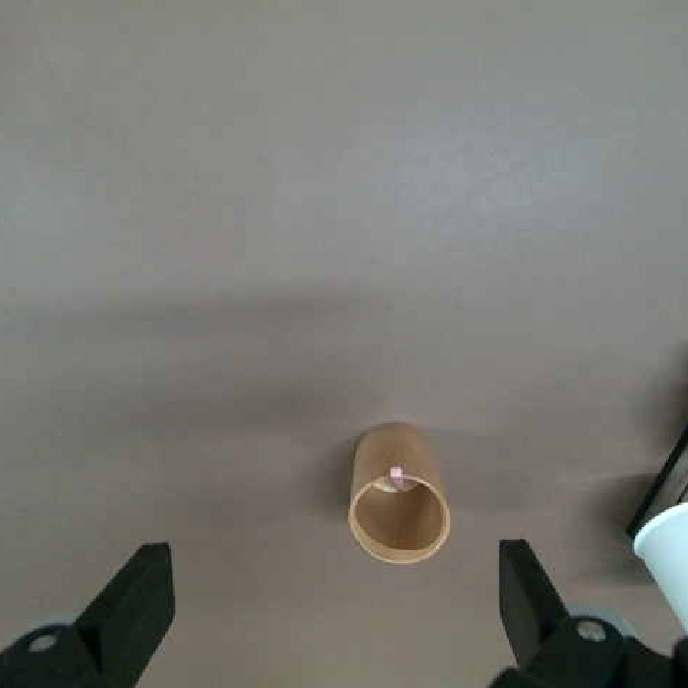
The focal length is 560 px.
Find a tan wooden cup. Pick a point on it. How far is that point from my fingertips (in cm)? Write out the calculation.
Where the fingertips would meet: at (338, 548), depth ≈ 16.4 cm
Tan wooden cup: at (397, 515), depth ≈ 51.5 cm
Ahead = object depth - fingertip depth = 51.5 - 16.4 = 35.1 cm
Right of the fingertips ≈ 3.2 cm
Down from the fingertips ≈ 9.7 cm
Total distance = √(ahead² + right² + down²) = √(35.1² + 3.2² + 9.7²) = 36.6 cm
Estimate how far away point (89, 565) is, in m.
0.601
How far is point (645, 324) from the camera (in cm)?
54.1
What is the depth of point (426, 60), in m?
0.492
